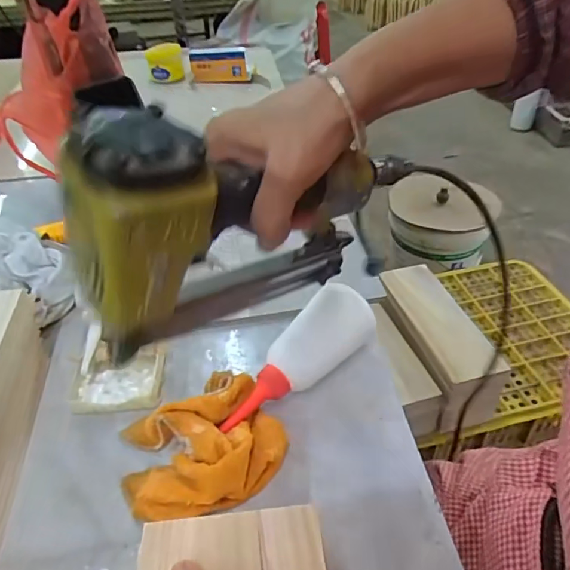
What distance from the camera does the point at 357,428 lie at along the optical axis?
39.1 cm

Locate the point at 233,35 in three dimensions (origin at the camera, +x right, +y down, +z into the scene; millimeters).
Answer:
(-192, -940, 1774)

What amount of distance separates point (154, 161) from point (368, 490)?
0.927 ft

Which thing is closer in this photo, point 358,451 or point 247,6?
point 358,451

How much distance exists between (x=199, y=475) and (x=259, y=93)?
90.8 centimetres

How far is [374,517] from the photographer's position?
0.33 meters

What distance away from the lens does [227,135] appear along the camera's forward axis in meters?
0.25

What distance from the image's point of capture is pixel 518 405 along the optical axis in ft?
2.79

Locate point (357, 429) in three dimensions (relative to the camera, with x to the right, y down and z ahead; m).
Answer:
(0.060, 0.120, 0.390)

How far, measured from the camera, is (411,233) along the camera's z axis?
130.3 cm

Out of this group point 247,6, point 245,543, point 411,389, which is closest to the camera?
point 245,543

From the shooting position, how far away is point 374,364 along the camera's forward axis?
1.431 feet

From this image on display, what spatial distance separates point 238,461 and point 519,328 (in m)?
0.83

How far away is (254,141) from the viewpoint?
252 mm

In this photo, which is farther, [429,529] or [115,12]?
[115,12]

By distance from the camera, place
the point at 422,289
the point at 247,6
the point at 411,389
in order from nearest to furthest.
the point at 411,389 < the point at 422,289 < the point at 247,6

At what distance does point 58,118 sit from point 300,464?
0.49m

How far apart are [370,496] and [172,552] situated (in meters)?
0.15

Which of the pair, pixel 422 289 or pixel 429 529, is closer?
pixel 429 529

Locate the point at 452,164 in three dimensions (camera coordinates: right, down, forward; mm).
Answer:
(695, -499, 1951)

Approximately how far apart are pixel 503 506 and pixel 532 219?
168.6cm

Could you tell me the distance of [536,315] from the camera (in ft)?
3.33

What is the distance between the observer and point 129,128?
20.2 centimetres
